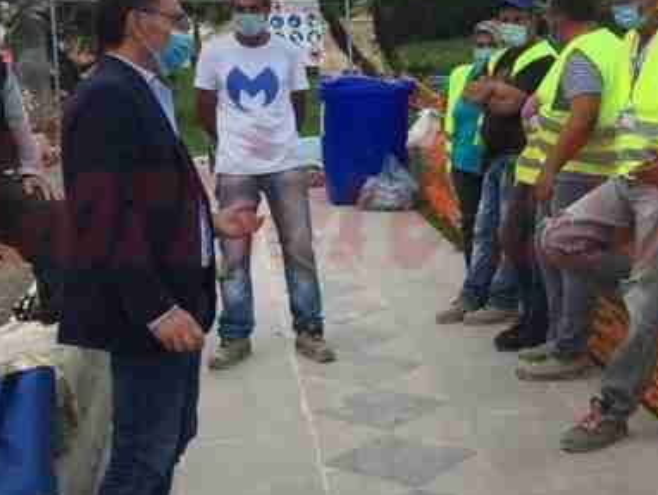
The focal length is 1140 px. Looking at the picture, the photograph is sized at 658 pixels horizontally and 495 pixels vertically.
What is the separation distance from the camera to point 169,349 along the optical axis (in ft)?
9.56

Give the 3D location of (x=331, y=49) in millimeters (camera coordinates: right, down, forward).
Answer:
(45, -3302, 18990)

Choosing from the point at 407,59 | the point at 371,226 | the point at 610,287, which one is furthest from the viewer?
the point at 407,59

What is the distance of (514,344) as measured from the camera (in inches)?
227

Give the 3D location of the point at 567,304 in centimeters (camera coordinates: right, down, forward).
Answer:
(109, 26, 517)

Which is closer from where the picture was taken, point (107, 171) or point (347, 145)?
point (107, 171)

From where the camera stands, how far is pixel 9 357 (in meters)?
4.09

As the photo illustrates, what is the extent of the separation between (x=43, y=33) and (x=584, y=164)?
43.7 ft

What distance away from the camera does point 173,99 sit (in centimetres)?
325

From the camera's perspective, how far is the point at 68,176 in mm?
2920

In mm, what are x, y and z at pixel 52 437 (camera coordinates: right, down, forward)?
(-787, 541, 3399)

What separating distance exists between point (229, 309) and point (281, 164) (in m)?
0.76

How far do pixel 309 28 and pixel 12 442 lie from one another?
10.2 m

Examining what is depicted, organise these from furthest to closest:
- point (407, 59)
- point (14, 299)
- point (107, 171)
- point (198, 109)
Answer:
1. point (407, 59)
2. point (14, 299)
3. point (198, 109)
4. point (107, 171)

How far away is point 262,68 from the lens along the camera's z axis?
221 inches

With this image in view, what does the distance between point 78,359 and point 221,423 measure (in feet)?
2.69

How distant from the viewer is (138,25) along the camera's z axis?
3024mm

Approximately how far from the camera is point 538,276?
5.66 metres

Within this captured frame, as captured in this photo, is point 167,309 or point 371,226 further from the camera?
point 371,226

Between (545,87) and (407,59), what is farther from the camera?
(407,59)

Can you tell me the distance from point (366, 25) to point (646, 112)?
20.3 metres

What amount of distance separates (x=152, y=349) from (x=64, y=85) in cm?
1663

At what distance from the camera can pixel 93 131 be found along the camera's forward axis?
112 inches
